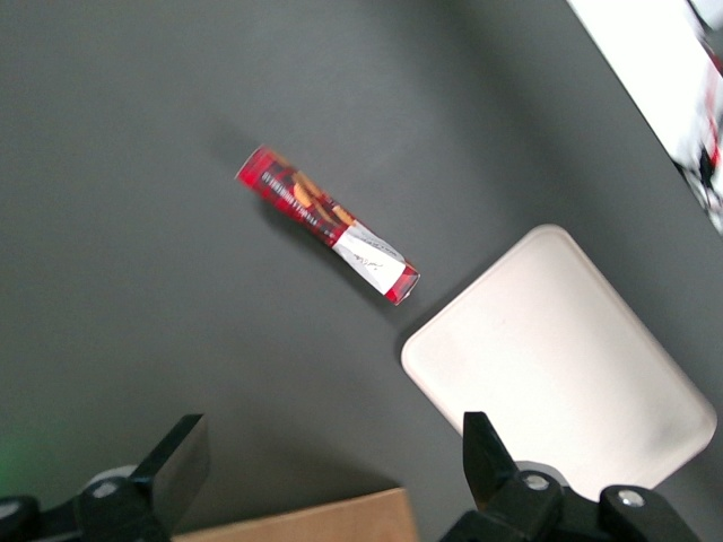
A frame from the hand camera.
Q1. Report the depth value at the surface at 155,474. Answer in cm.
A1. Its depth is about 11.3cm.

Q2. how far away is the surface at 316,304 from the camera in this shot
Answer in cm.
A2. The camera is 55.6cm from the surface at 316,304.

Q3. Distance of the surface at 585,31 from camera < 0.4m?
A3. no

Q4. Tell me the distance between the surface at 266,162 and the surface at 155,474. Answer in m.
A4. Close to 0.361m.

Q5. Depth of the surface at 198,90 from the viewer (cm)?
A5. 52.3cm or so.

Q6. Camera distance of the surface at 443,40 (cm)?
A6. About 52.1cm.

